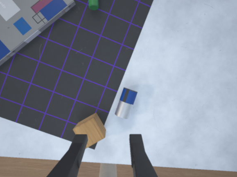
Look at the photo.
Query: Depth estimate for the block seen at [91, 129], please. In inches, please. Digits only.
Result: 7.9
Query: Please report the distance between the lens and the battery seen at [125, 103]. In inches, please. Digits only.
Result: 8.4
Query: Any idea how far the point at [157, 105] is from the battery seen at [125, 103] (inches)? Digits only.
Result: 2.7
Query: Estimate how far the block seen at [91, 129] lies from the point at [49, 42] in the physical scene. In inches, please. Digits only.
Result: 6.6
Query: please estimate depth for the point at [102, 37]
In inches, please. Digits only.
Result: 9.1
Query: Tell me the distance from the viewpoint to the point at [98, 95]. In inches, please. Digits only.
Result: 9.3
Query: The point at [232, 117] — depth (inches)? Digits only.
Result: 9.9
